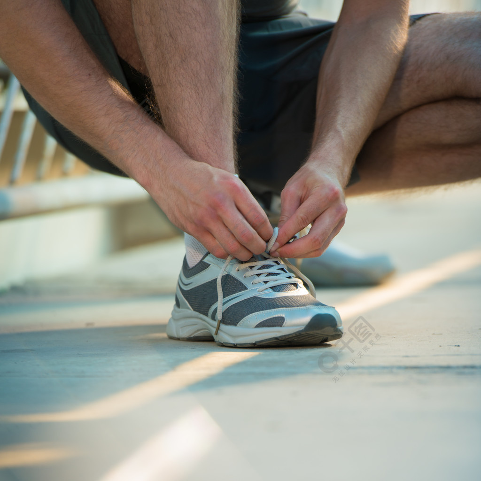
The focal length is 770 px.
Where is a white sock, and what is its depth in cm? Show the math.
Location: (193, 250)
Opposite edges: (188, 234), (196, 263)
Size in pixels = √((196 - 188)² + (263 - 234)²) = 30 px
True size ≈ 4.6 cm
Distance = focal length × true size / size in pixels = 770 × 4.6 / 30 = 118.1 cm
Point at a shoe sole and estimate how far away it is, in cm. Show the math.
Location: (253, 336)
Opposite edges: (166, 329), (341, 335)
Size in pixels = √((341 - 166)² + (335 - 329)²) = 175 px
True size ≈ 24.2 cm
Distance = focal length × true size / size in pixels = 770 × 24.2 / 175 = 106.5 cm
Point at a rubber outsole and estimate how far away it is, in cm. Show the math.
Location: (297, 338)
Opposite edges: (171, 338), (341, 329)
Size in pixels = √((341 - 171)² + (338 - 329)²) = 170 px
True size ≈ 23.3 cm
Distance = focal length × true size / size in pixels = 770 × 23.3 / 170 = 105.5 cm
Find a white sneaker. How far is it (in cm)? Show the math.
Location: (249, 305)
Opposite edges: (175, 296), (338, 315)
Size in pixels = √((338 - 175)² + (315 - 296)²) = 164 px
True size ≈ 23.2 cm
Distance = focal length × true size / size in pixels = 770 × 23.2 / 164 = 108.9 cm
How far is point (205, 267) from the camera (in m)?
1.143
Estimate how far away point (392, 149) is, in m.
1.453
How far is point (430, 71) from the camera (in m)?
1.369
